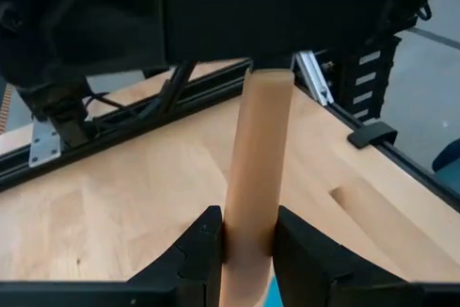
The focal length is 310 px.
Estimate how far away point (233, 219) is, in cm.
9.2
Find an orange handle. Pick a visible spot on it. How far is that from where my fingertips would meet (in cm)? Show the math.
Where the fingertips would meet: pixel (245, 226), depth ≈ 11.0 cm
Orange handle: pixel (257, 179), depth ≈ 8.7 cm
Forward = object depth − fingertip depth = 8.7 − 11.0 = -2.3 cm
Right of the fingertips ≈ 0.1 cm
Down from the fingertips ≈ -1.7 cm
Total distance = √(forward² + right² + down²) = √((-2.3)² + 0.1² + (-1.7)²) = 2.9 cm
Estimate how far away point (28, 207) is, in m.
0.43
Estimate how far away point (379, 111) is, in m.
0.66
